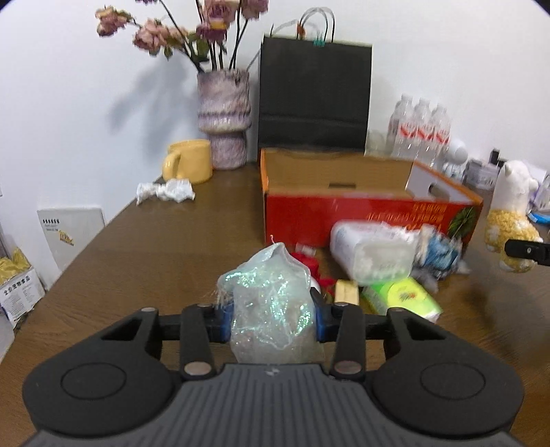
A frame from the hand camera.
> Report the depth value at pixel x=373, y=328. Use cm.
10 centimeters
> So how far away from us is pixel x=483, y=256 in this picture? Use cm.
30 centimeters
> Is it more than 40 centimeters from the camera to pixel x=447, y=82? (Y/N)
Y
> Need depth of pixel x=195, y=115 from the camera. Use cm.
65 centimeters
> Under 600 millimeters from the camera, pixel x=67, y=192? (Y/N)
N
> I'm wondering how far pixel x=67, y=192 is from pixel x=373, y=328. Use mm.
1089 millimeters
